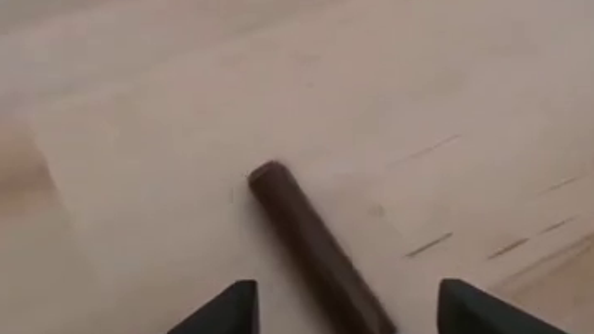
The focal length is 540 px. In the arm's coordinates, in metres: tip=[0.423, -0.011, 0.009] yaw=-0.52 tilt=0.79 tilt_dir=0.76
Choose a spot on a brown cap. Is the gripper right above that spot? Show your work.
Brown cap: pixel (330, 280)
Spot straight below the gripper: (335, 319)
Offset right in the picture ≈ -0.001 m
Offset up in the picture ≈ 0.008 m
Picture right, in the arm's axes = (cos(yaw), sin(yaw)) = (cos(-0.52), sin(-0.52)) = (0.868, -0.497)
Picture up, in the arm's axes = (-sin(yaw), cos(yaw)) = (0.497, 0.868)
Move = offset right * picture right + offset up * picture up = -0.001 * (0.868, -0.497) + 0.008 * (0.497, 0.868) = (0.003, 0.007) m
Target = tip + move = (0.423, -0.011) + (0.003, 0.007) = (0.426, -0.004) m
Length of the move = sqrt(0.003^2 + 0.007^2) = 0.008 m
Lined up (within 0.02 m)? 0.008 < 0.02, so yes
